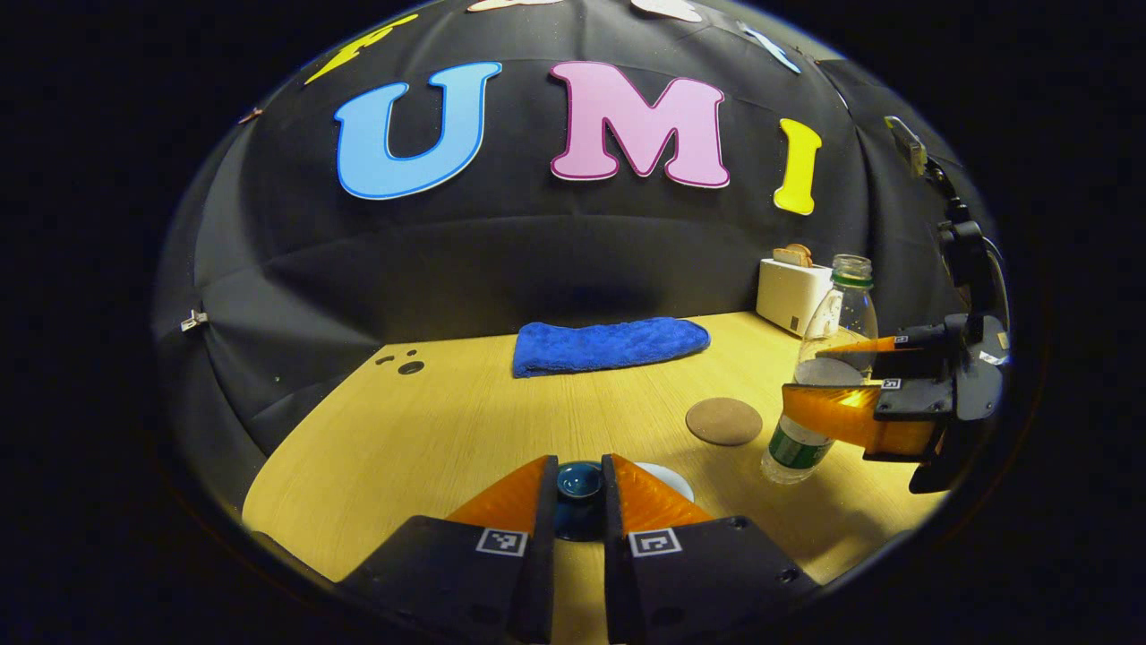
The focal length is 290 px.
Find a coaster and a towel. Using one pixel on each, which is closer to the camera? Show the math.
Coaster: at (723, 420), depth: about 28.6 cm
Towel: at (610, 346), depth: about 49.5 cm
Depths: 28.6 < 49.5
Closer: coaster
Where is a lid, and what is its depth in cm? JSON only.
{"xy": [577, 485], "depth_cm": 11.5}
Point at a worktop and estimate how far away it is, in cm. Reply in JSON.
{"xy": [431, 430], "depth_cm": 31.1}
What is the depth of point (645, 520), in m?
0.077
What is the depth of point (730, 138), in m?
0.376
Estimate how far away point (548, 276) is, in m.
0.517
